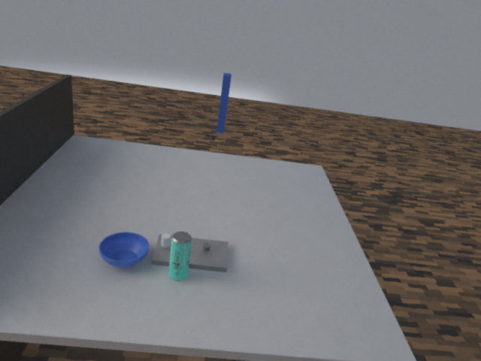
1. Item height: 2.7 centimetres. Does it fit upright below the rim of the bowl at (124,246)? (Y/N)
Y
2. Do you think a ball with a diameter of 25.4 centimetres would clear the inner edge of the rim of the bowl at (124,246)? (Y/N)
N
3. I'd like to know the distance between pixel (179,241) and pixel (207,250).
Approximately 18.3 centimetres
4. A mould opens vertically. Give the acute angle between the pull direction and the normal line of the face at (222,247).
Approximately 0 degrees
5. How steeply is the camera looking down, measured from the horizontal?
Approximately 26 degrees
